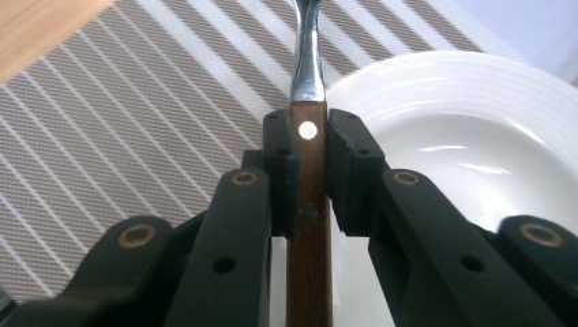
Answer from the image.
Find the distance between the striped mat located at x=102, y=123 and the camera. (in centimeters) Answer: 16.5
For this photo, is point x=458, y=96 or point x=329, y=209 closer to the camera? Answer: point x=329, y=209
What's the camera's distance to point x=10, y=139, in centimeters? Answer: 16.1
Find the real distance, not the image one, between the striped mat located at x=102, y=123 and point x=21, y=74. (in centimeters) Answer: 5.7
